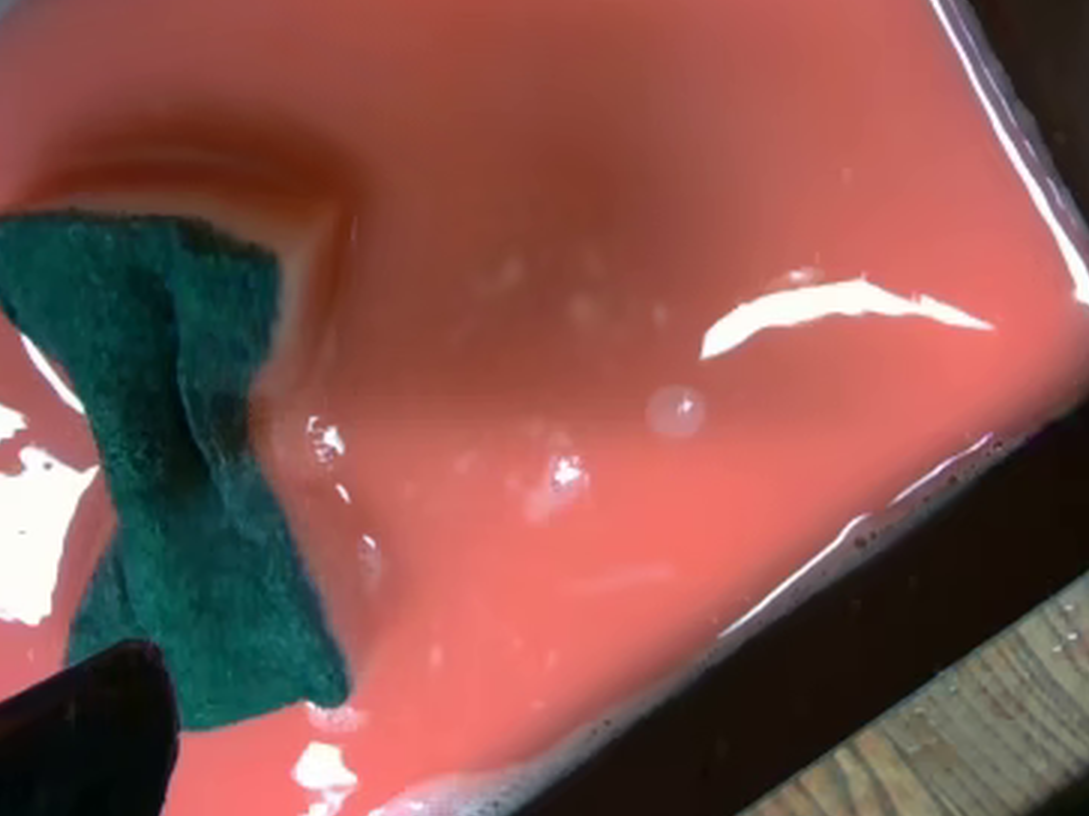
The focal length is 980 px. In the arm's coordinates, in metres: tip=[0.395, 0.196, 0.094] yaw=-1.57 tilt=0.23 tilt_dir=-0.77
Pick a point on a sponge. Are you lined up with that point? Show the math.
Sponge: at (136, 292)
Where the gripper would land: (564, 390)
Gap right in the image ≈ -0.064 m
Gap up in the image ≈ 0.026 m
Image right, in the arm's axes = (cos(yaw), sin(yaw)) = (cos(-1.57), sin(-1.57)) = (0.001, -1.000)
Image up, in the arm's axes = (-sin(yaw), cos(yaw)) = (1.000, 0.001)
Move = gap right × image right + gap up × image up = -0.064 × (0.001, -1.000) + 0.026 × (1.000, 0.001) = (0.026, 0.064) m
New position = tip + move = (0.395, 0.196) + (0.026, 0.064) = (0.421, 0.260) m
Length of the move = √(0.026² + 0.064²) = 0.069 m
Lined up (within 0.02 m)? 0.069 ≥ 0.02, so no
